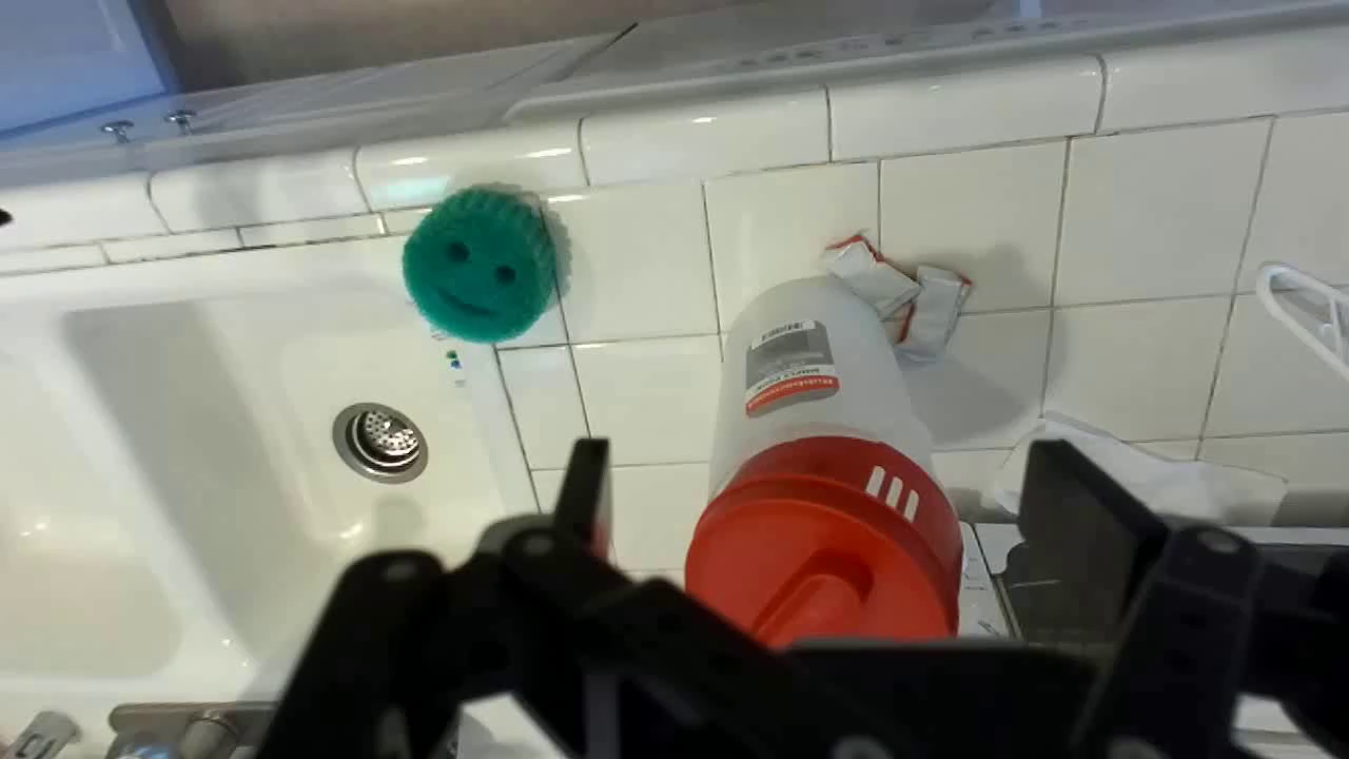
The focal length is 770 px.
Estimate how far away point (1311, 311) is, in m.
0.50
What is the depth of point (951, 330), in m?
0.53
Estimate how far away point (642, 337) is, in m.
0.56
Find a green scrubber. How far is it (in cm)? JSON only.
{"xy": [480, 265], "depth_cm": 49.9}
